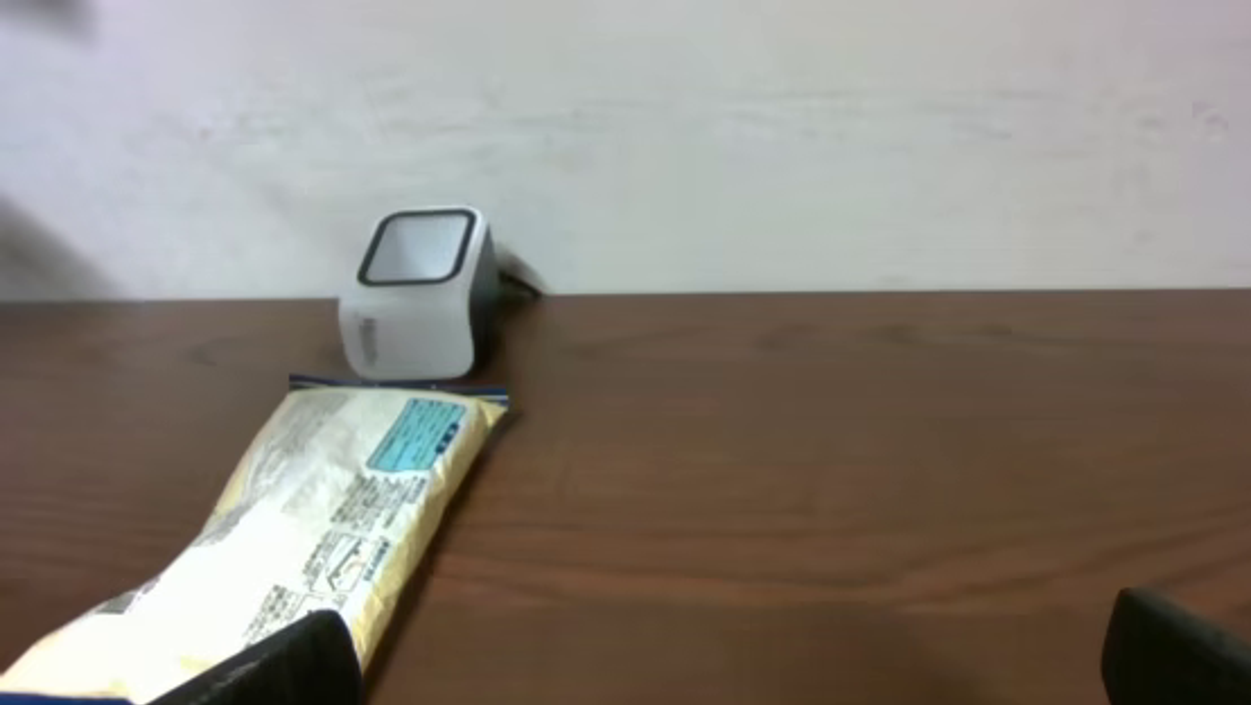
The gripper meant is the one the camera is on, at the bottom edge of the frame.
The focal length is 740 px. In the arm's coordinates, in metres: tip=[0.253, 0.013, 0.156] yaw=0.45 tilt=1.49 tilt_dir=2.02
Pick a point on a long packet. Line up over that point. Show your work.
Long packet: at (364, 450)
Going straight down, the gripper lands: below the picture
Gap right in the picture: about -0.186 m
Gap up in the picture: about 0.244 m
Picture right, in the arm's axes = (cos(yaw), sin(yaw)) = (cos(0.45), sin(0.45)) = (0.900, 0.435)
Picture up, in the arm's axes = (-sin(yaw), cos(yaw)) = (-0.435, 0.900)
Move = gap right * picture right + gap up * picture up = -0.186 * (0.900, 0.435) + 0.244 * (-0.435, 0.900) = (-0.274, 0.139) m
Target = tip + move = (0.253, 0.013) + (-0.274, 0.139) = (-0.021, 0.152) m
Distance to move = sqrt((-0.274)^2 + 0.139^2) = 0.307 m
Lined up already (within 0.02 m)? 0.307 >= 0.02, so no
